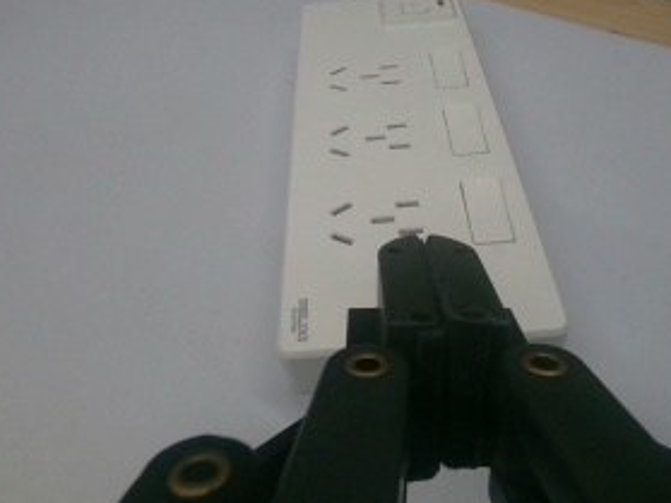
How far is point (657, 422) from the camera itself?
148mm

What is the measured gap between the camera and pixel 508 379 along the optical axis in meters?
0.067

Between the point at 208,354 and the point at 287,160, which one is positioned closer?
the point at 208,354

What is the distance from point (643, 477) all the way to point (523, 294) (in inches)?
4.22

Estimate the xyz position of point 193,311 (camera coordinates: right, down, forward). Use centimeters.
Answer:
(-5.1, 2.2, 19.3)

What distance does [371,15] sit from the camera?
0.268m

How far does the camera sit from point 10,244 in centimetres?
22.5

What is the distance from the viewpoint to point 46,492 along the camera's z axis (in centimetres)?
15.6

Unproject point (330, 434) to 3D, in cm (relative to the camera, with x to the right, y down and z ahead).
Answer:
(0.0, 2.1, 5.9)

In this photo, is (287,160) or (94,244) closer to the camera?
(94,244)

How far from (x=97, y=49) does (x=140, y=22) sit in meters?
0.037

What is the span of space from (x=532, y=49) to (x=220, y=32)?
187mm

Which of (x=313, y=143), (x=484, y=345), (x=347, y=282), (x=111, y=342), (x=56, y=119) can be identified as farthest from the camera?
(x=56, y=119)

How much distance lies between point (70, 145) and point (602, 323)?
25.2 cm

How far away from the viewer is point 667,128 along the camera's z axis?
227 millimetres

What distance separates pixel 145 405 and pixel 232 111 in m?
0.156

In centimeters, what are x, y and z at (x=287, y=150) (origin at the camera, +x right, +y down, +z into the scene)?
(-2.2, -4.7, 24.6)

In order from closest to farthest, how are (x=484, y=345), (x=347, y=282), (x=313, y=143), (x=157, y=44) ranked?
(x=484, y=345) → (x=347, y=282) → (x=313, y=143) → (x=157, y=44)

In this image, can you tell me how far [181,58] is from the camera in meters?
0.311

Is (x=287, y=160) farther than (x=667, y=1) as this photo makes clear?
No

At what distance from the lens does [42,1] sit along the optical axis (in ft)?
1.261

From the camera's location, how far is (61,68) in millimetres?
318

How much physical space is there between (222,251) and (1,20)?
29.1 cm
